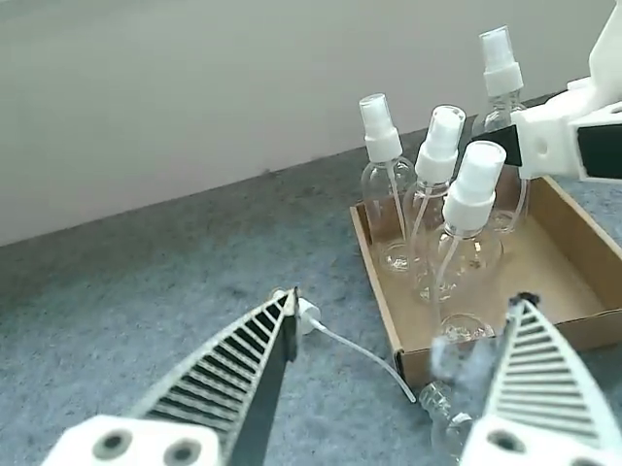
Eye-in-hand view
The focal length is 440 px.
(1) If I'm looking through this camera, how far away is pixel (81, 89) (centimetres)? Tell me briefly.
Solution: Approximately 44.3 cm.
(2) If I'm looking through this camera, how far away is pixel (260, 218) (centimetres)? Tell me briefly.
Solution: Approximately 45.4 cm.
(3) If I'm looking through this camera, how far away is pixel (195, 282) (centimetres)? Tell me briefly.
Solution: Approximately 40.2 cm.
